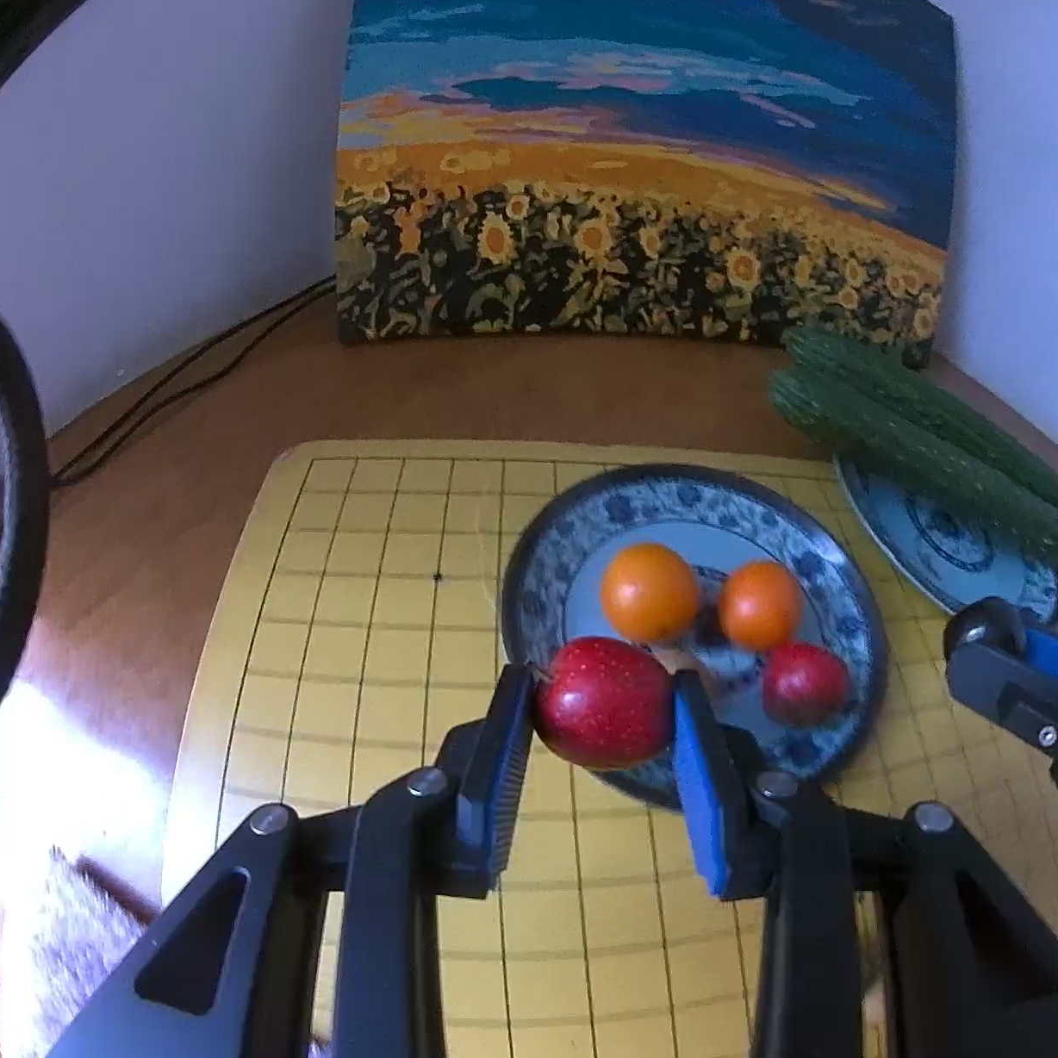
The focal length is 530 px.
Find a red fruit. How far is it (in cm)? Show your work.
Position in the image: (605, 710)
Edges: (535, 703), (671, 703)
Apparent size = 671 - 535 = 136 px
Actual size ≈ 2.9 cm
Distance = focal length · actual size / apparent size = 530 · 2.9 / 136 = 11.3 cm
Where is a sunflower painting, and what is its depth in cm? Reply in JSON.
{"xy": [719, 150], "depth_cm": 27.5}
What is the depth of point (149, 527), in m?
0.190
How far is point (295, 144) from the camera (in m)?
0.244
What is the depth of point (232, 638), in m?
0.164
